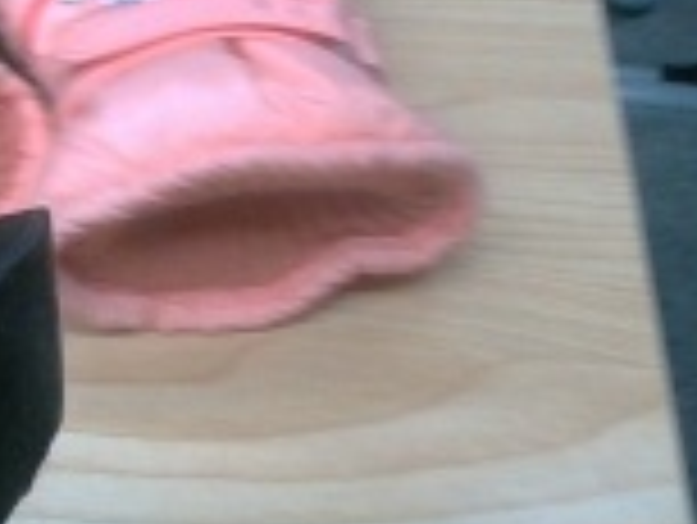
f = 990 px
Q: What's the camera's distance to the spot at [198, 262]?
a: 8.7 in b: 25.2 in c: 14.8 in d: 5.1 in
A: a
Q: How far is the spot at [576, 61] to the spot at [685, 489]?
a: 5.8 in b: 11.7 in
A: a
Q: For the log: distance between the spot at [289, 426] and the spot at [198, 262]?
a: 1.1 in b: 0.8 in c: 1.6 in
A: c
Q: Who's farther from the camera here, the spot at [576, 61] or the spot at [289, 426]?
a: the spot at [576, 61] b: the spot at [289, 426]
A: a
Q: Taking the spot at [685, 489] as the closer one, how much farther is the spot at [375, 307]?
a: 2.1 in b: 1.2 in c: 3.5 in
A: b
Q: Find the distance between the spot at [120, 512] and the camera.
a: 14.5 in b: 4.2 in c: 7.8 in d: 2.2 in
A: c
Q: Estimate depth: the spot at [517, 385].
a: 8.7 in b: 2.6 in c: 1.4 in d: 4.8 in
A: a
